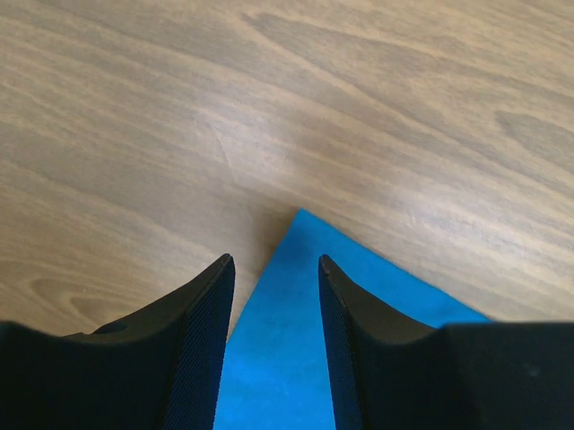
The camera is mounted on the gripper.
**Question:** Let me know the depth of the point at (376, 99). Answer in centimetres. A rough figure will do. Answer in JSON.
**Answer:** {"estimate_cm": 16}

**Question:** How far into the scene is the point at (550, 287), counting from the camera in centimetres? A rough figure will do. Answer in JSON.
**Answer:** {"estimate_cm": 17}

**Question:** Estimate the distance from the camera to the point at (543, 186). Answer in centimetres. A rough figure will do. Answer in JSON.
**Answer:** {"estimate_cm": 16}

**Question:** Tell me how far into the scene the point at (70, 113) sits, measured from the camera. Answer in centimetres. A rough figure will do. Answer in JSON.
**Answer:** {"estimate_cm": 17}

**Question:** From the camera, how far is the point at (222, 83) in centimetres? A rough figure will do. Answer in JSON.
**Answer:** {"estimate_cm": 16}

